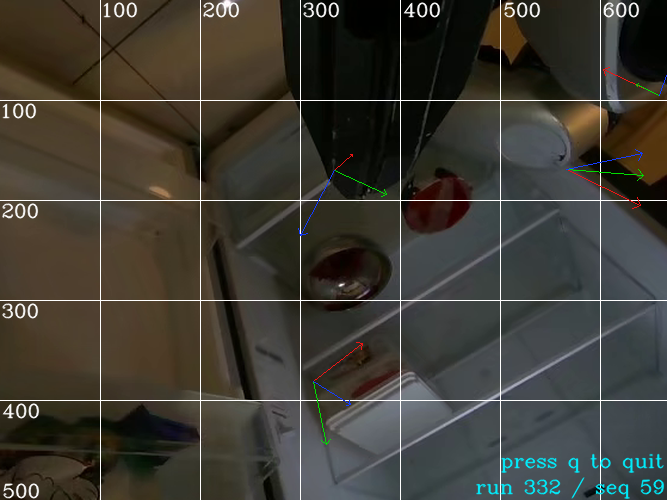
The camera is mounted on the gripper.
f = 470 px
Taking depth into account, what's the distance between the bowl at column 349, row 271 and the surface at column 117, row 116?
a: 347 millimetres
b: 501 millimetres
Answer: b
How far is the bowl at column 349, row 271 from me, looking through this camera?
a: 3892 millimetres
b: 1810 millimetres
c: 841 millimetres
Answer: c
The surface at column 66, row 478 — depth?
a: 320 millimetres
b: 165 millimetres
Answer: a
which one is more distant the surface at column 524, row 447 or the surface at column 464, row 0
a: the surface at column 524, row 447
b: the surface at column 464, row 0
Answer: a
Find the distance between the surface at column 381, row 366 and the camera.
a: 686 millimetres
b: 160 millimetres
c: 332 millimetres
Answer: a
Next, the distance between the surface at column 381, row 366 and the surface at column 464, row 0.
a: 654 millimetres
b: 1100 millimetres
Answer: a
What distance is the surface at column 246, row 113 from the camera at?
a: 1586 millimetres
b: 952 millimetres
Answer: b
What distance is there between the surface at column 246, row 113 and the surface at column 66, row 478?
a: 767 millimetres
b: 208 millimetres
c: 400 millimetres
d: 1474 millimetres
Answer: a
